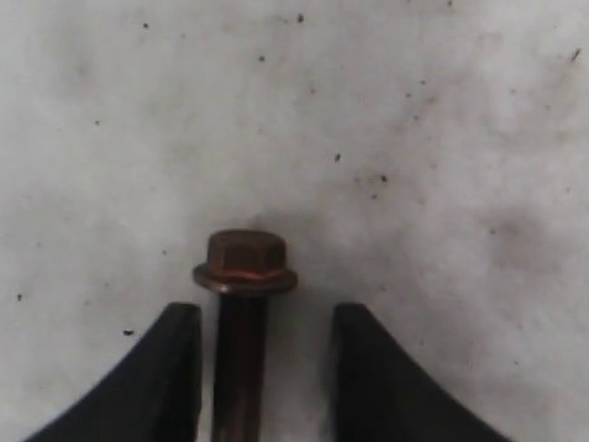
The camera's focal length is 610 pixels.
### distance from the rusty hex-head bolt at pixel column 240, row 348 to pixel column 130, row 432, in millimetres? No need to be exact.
I'd say 44 millimetres.

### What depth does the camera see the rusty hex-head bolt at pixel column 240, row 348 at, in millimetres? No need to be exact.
Around 117 millimetres.

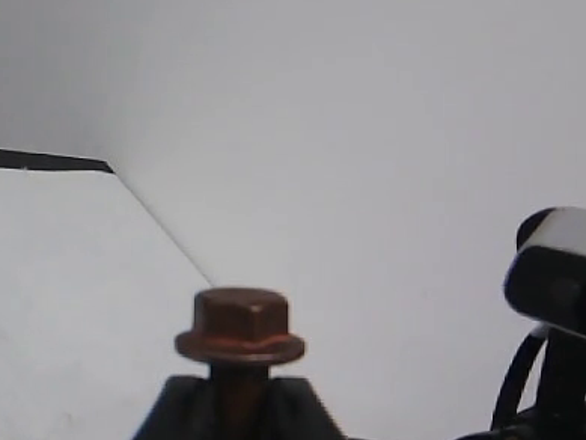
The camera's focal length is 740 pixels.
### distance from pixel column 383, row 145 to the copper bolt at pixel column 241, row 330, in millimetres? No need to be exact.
I'd say 676 millimetres.

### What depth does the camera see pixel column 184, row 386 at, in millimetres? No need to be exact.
Around 109 millimetres.

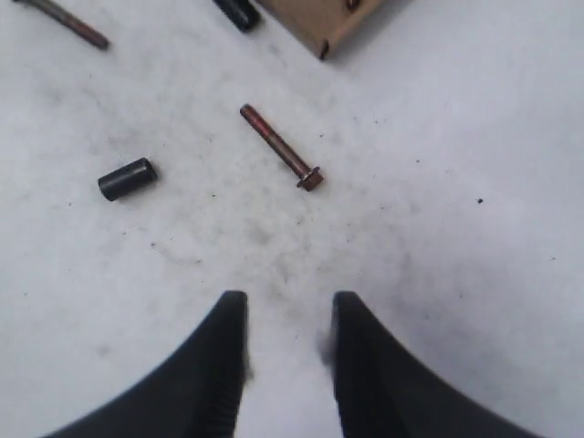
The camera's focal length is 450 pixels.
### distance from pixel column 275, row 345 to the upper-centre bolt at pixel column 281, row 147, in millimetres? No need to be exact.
I'd say 135 millimetres.

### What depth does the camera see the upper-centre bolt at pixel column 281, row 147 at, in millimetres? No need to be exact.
Around 297 millimetres.

